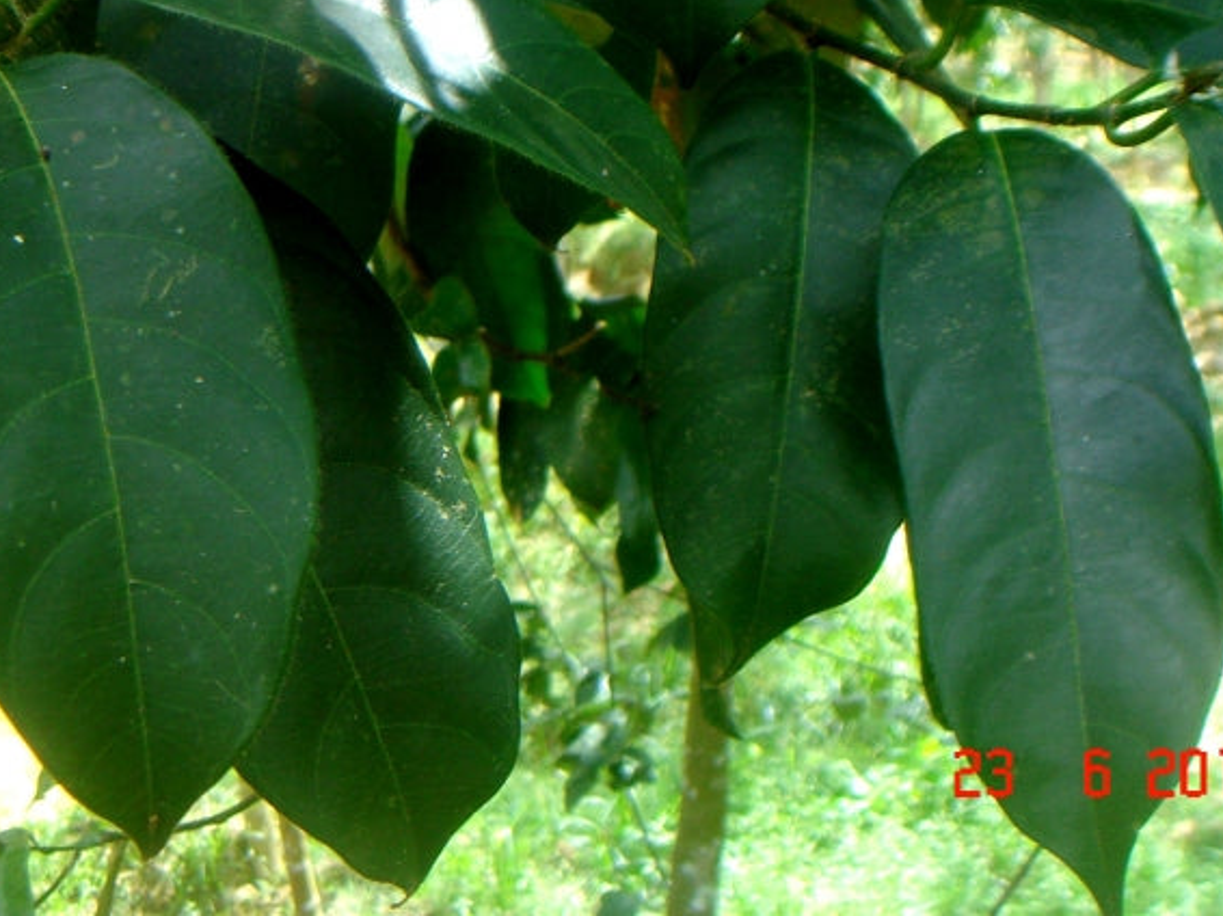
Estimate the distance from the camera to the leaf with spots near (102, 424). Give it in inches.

About 23.4 in.

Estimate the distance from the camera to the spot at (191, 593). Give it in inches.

About 23.0 in.

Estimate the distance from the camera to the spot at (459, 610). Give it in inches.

About 27.5 in.

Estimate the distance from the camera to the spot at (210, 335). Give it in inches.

About 24.2 in.

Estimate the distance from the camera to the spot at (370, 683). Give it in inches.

About 27.1 in.

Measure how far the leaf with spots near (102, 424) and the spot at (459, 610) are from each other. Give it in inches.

About 5.7 in.

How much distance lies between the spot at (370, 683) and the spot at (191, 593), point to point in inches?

About 4.7 in.

